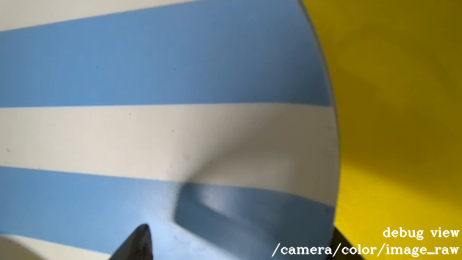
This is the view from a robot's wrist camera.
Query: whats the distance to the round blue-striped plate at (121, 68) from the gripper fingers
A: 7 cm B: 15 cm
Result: A
